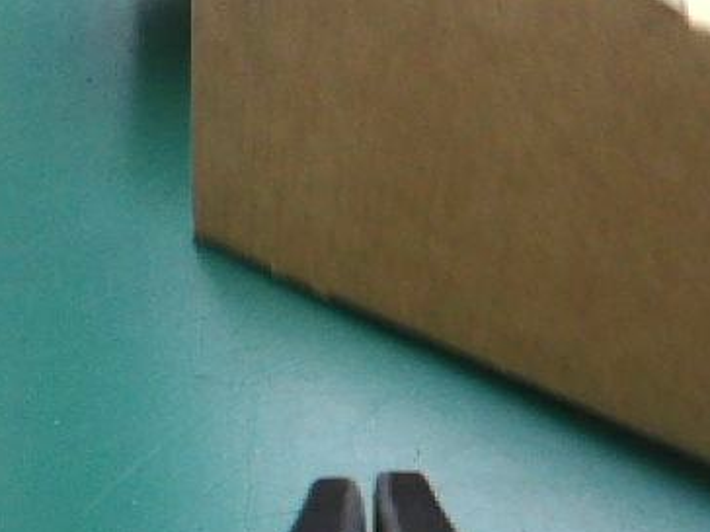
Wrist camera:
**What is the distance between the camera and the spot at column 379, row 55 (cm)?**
It's roughly 22.8 centimetres from the lens.

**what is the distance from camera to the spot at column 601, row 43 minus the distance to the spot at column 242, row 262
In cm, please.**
I'd say -9.2 centimetres.

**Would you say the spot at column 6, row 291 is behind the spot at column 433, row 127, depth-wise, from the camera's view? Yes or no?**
Yes.

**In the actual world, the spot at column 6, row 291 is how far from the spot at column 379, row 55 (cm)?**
Somewhere around 13.5 centimetres.

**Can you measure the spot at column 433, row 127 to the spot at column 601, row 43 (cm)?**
About 4.7 centimetres.

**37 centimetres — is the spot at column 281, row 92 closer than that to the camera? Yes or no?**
Yes.

